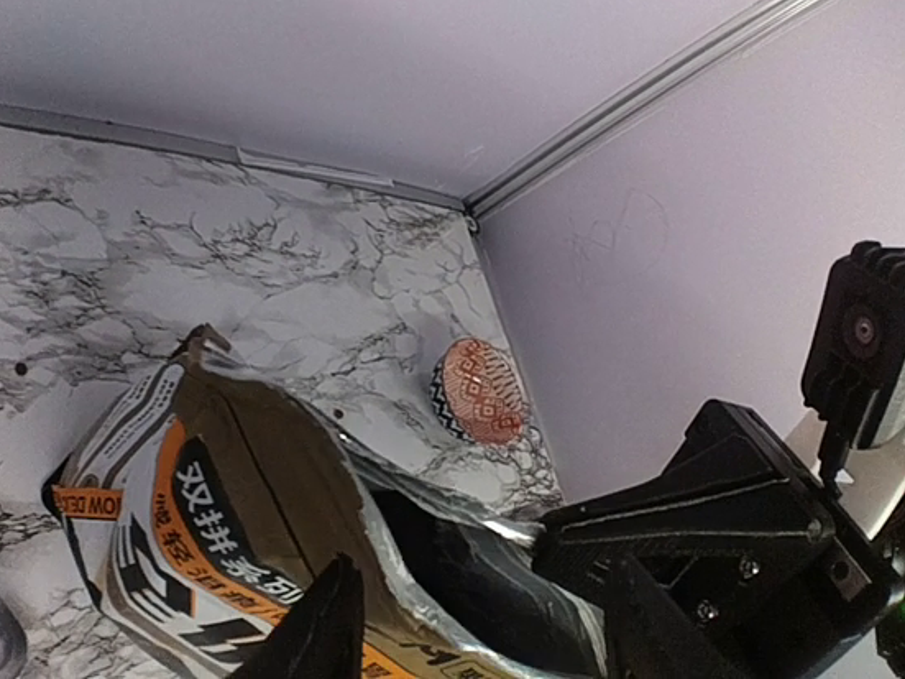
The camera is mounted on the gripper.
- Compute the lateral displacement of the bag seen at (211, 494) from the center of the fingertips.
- left by 71 mm
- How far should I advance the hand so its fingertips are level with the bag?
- 31 mm
